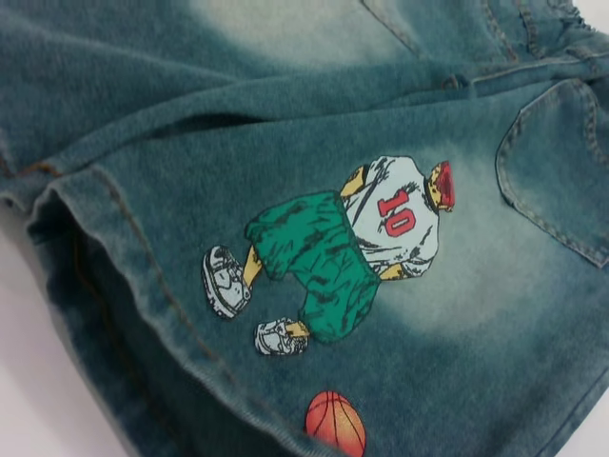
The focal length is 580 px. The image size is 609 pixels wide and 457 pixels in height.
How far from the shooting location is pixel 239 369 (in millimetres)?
200

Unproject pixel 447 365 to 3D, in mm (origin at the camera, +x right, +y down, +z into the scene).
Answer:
(65, 58, 254)

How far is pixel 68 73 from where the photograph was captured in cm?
22.0

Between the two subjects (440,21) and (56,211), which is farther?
(440,21)

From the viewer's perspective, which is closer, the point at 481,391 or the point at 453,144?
the point at 481,391

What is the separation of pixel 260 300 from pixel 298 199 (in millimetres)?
49

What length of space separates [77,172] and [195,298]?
0.056 meters

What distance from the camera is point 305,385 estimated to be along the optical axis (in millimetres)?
213

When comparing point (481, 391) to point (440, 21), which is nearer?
point (481, 391)

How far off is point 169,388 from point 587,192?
323 millimetres

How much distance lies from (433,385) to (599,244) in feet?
0.622

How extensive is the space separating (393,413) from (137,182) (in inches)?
5.11

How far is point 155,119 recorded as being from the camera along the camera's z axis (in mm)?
204

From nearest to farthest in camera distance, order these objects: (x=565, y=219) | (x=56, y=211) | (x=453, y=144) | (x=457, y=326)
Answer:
(x=56, y=211) < (x=457, y=326) < (x=453, y=144) < (x=565, y=219)

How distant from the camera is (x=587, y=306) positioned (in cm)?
32.7

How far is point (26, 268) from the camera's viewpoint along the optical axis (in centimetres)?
18.4

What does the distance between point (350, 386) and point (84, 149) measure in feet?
0.420

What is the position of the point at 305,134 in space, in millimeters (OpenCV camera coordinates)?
(3, -41, 246)

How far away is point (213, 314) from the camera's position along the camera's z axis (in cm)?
20.2

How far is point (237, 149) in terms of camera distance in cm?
22.5

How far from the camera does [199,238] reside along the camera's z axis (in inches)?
8.20

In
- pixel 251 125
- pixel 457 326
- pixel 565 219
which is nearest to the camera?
pixel 251 125

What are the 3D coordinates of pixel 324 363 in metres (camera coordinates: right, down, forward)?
(0.010, 0.050, 0.221)
